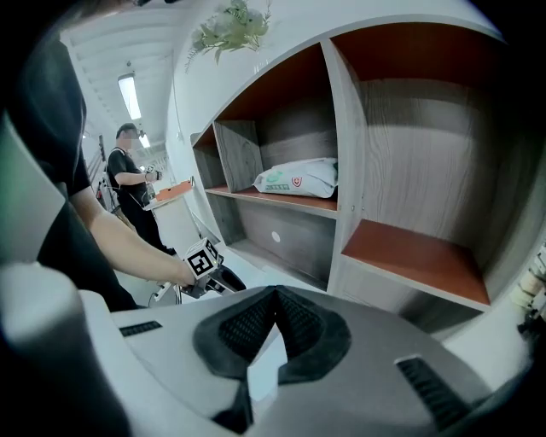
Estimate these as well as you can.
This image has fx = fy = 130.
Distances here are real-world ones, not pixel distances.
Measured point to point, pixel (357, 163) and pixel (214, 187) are 59 cm apart.
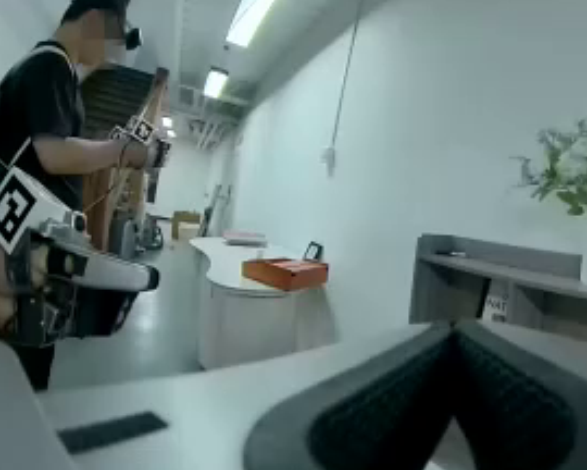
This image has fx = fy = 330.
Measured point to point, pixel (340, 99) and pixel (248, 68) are 252 cm apart.
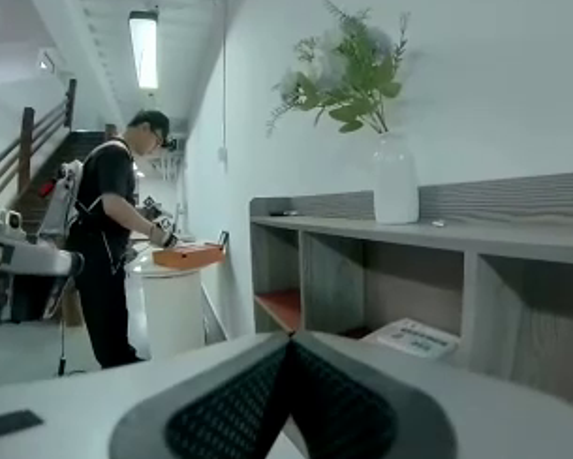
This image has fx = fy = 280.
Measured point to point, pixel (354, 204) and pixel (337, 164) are 12 cm apart.
